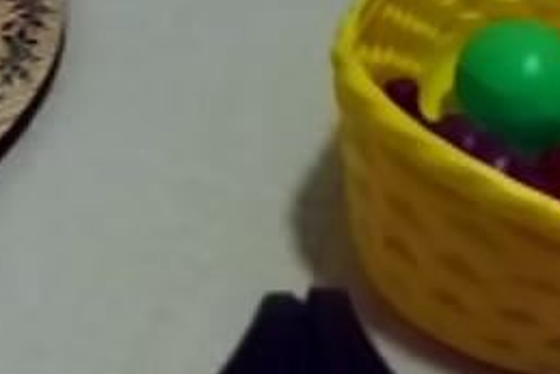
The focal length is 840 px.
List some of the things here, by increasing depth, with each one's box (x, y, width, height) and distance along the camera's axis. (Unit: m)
1. purple grape bunch: [383, 78, 158, 110], 0.335 m
2. dark red fruit: [383, 78, 43, 43], 0.343 m

